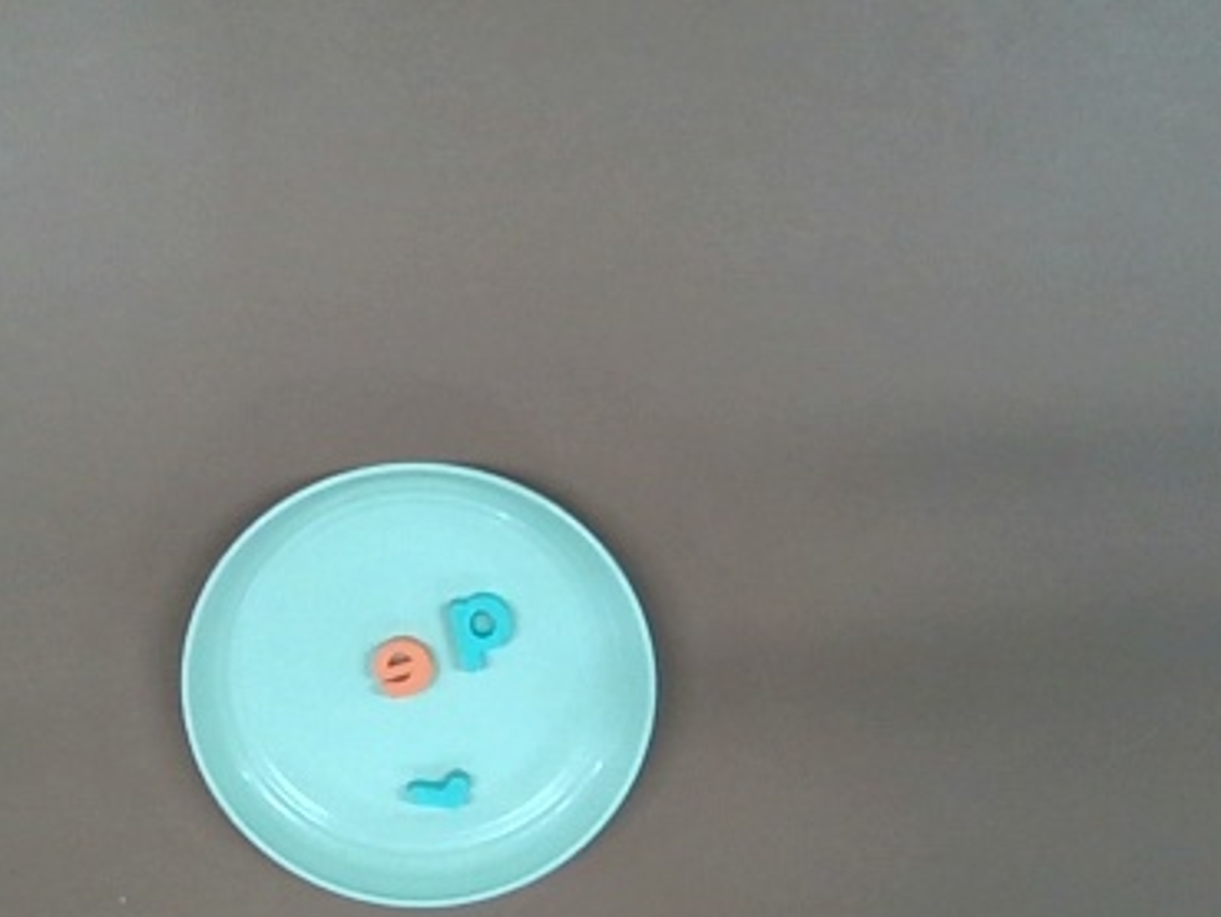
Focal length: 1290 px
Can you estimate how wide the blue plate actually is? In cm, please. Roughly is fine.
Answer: about 20 cm
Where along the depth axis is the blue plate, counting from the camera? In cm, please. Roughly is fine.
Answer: about 56 cm
